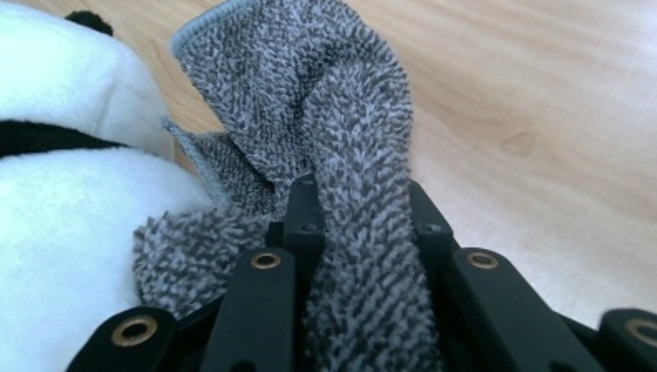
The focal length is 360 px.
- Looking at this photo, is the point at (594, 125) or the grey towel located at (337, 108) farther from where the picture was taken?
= point at (594, 125)
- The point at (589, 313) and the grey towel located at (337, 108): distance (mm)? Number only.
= 122
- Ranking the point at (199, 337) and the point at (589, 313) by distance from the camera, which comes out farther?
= point at (589, 313)
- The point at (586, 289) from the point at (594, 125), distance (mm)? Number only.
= 72
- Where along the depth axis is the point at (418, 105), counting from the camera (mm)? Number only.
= 179
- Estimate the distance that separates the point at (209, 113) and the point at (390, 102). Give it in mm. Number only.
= 140
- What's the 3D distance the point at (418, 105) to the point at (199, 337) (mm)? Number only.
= 149
